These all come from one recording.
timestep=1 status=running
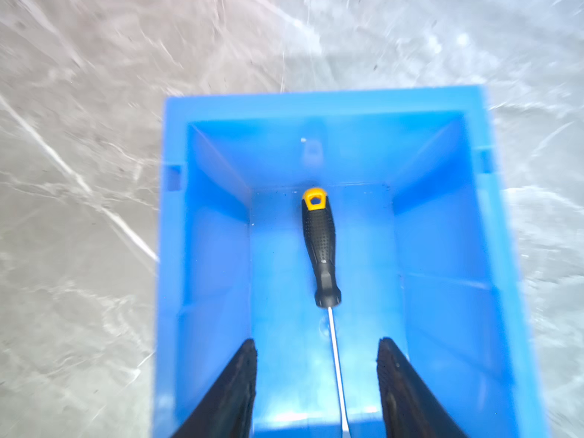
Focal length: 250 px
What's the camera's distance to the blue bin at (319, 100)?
About 11.9 cm

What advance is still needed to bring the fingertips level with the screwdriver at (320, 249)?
About 9.6 cm

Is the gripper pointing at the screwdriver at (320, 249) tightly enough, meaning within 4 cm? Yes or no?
Yes

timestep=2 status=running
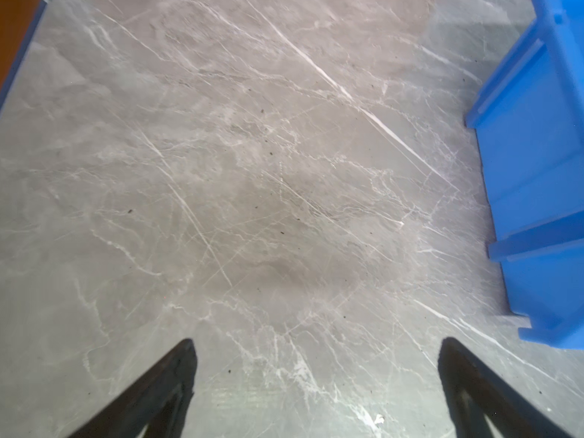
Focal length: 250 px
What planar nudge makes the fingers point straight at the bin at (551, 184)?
16.5 cm to the right, 2.4 cm up

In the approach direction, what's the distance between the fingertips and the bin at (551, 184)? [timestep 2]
About 10.3 cm

